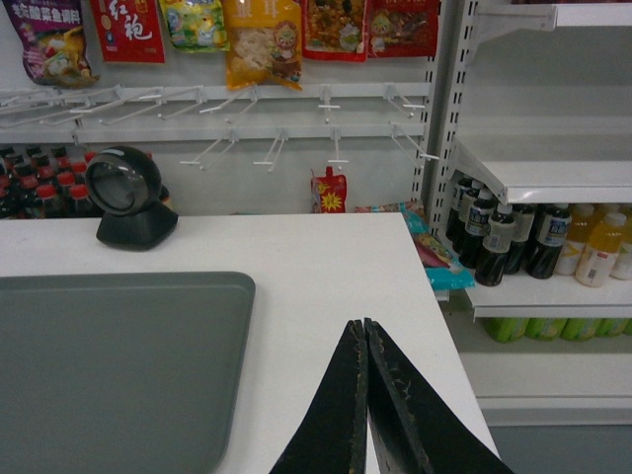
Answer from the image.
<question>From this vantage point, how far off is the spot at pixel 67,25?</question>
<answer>82.2 cm</answer>
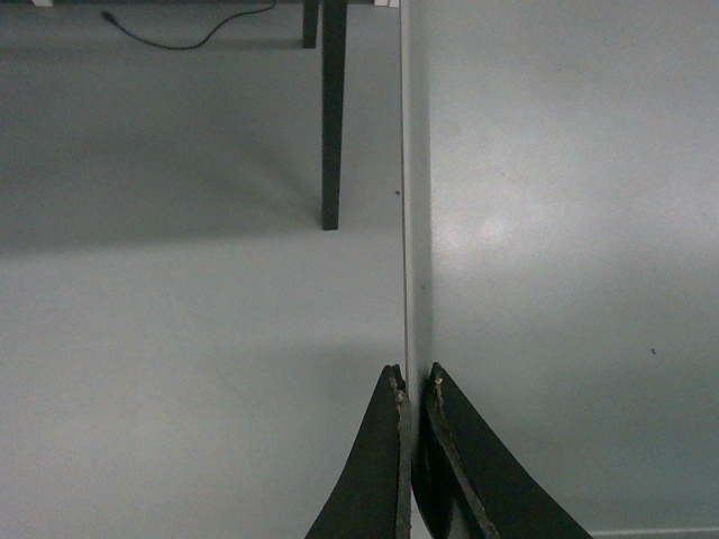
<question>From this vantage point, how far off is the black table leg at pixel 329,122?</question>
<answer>82.9 cm</answer>
